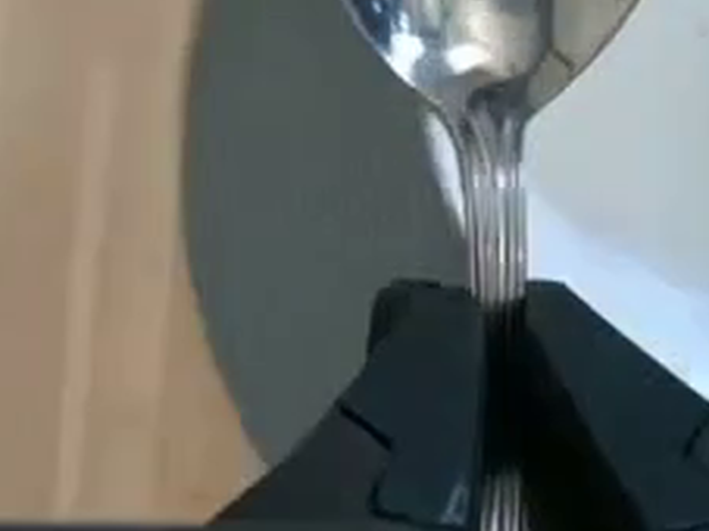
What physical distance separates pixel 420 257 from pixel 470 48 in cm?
23.0

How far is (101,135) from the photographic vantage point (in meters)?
0.39

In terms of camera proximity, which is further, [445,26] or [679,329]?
[679,329]

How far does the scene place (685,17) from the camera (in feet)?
0.93

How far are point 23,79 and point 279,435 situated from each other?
0.18m

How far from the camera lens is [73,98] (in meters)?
0.40

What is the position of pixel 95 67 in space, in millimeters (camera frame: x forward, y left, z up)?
(393, 101, 78)

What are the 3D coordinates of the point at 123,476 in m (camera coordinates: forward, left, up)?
(0.391, 0.086, -0.077)

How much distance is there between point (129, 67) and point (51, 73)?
3.9 cm

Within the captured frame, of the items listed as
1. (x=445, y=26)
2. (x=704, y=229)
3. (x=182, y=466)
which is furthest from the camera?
(x=182, y=466)

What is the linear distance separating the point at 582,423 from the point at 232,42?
310mm

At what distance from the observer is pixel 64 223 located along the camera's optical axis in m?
0.40

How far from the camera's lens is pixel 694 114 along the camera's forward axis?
0.937 feet

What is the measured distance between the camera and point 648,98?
290mm

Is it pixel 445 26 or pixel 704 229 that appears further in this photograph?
pixel 704 229

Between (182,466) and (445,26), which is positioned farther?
(182,466)

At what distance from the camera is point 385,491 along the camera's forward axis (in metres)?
0.07

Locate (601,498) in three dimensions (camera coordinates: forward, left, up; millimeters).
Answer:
(68, -16, -15)

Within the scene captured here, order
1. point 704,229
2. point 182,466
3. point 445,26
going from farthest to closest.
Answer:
point 182,466
point 704,229
point 445,26

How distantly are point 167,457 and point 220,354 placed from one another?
4.6cm

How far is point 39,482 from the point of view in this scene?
410mm

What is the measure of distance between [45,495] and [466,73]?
349 mm

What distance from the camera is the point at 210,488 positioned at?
37.3 centimetres
